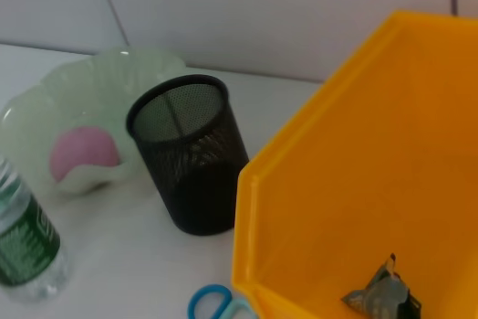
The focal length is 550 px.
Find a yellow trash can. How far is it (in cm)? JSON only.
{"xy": [331, 182], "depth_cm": 37.1}
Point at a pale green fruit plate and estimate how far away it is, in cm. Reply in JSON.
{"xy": [31, 110], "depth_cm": 62.0}
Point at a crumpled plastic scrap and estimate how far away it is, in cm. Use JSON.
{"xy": [382, 297], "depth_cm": 33.5}
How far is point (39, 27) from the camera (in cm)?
82.6
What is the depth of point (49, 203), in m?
0.55
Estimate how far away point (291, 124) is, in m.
0.34
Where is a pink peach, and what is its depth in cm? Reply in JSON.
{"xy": [84, 153], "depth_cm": 51.5}
